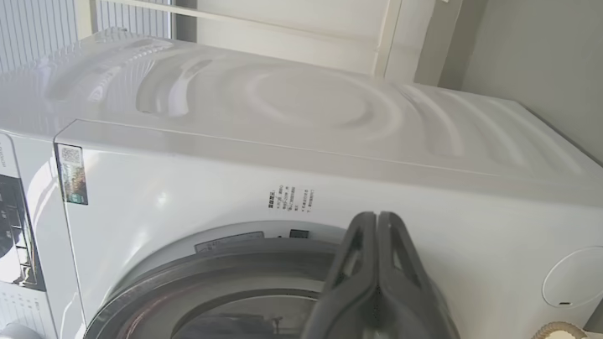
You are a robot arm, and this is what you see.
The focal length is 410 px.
The z-distance from the camera to point (137,54) is 24.9 in.
In camera coordinates, point (108,95) has a depth of 19.6 in.
Relative to the camera, point (408,65) sits at a depth of 46.9 in.
Point (285,261) appears at a camera distance of 16.1 in.
When point (590,110) and point (121,166) are compared by camera distance, the farther is point (590,110).
